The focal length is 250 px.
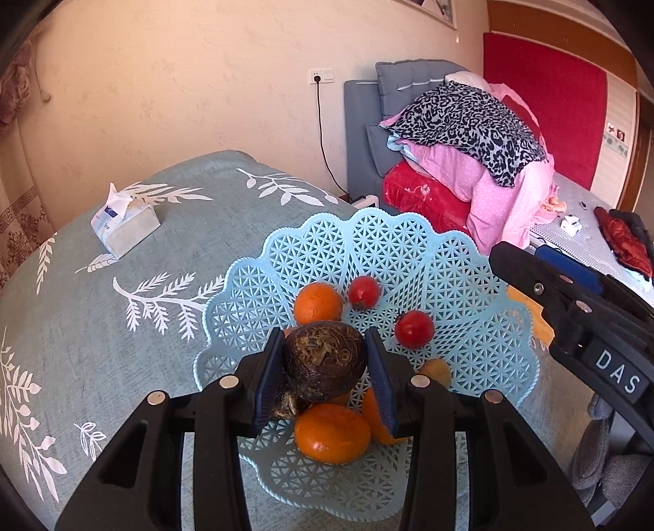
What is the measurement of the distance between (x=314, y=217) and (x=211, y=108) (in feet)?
3.567

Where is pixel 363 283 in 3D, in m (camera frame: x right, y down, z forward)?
(0.031, 0.011, 0.196)

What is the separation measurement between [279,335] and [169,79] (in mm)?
1191

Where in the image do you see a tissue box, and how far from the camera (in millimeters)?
[125, 227], 270 millimeters

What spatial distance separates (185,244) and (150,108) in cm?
94.5

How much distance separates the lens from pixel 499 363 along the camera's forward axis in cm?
12.9

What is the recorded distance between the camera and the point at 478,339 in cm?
15.4

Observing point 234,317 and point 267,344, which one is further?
point 234,317

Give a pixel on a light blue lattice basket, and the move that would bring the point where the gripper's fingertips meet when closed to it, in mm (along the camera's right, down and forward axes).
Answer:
(409, 253), offset (73, -48, 77)

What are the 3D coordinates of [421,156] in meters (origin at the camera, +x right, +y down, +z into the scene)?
(0.511, -0.596, 1.161)

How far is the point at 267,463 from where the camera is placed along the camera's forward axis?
0.317 ft

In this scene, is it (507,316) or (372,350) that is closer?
(372,350)

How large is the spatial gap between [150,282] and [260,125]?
1127 mm

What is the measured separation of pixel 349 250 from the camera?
0.218m

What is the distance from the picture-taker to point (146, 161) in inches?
32.39

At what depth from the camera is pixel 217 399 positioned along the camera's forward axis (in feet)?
0.216

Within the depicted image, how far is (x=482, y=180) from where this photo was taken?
35.05 inches

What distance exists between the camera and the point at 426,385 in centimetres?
7.4

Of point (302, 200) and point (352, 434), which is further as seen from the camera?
point (302, 200)
